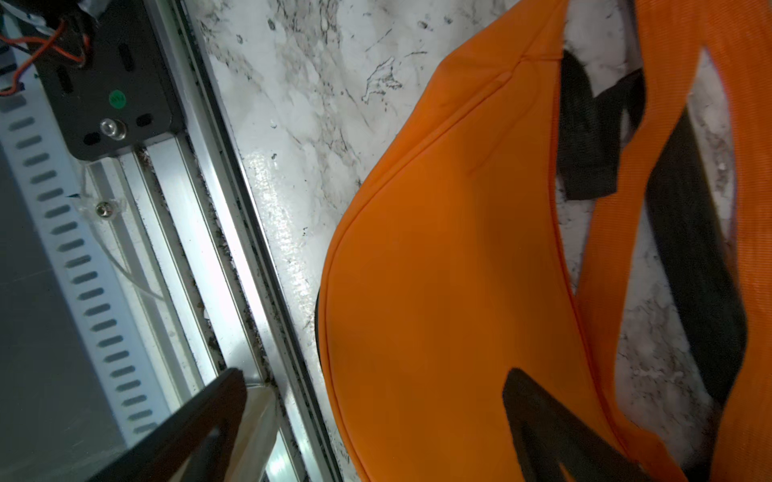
the orange webbing strap @ (668, 22) offset left or right (centimetres; use signs: + is left) = -16.4
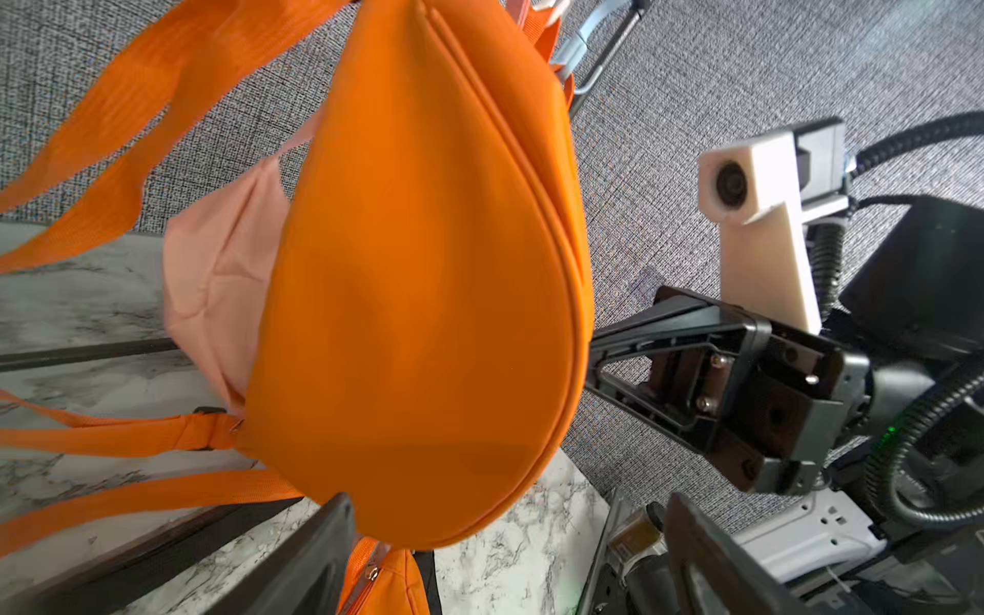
the strap @ (247, 485) offset left or right (centimetres; use signs: + is left) = 22.2
